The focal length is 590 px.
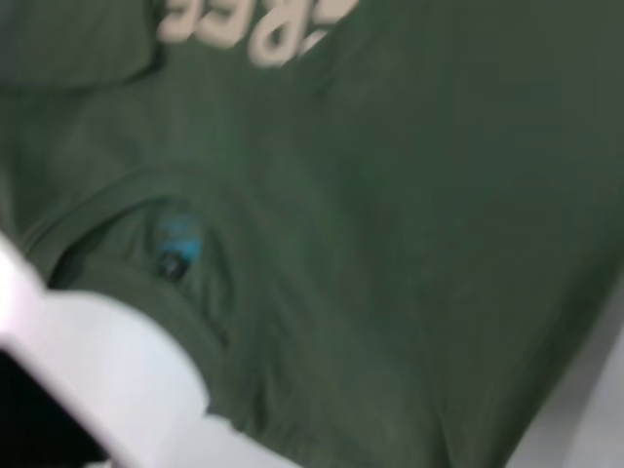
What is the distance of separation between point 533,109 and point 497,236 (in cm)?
4.8

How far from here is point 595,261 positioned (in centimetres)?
20.2

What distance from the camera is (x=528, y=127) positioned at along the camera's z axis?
21.9cm

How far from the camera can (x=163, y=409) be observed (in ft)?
1.075

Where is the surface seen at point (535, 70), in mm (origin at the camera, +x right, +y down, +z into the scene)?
(80, -61, 220)

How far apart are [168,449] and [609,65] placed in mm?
276

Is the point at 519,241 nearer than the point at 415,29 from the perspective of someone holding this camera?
Yes

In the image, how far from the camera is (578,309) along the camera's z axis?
0.204m

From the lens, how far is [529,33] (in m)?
0.222

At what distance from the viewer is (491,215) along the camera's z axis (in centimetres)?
22.3

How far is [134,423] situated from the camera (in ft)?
1.119

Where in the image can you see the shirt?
(409, 196)

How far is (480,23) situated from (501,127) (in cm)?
4.4

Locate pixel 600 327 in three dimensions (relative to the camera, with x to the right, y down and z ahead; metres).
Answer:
(0.096, 0.031, 0.203)

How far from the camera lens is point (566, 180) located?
20.9 centimetres

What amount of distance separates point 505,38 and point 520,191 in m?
0.060

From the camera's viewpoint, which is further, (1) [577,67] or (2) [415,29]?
(2) [415,29]
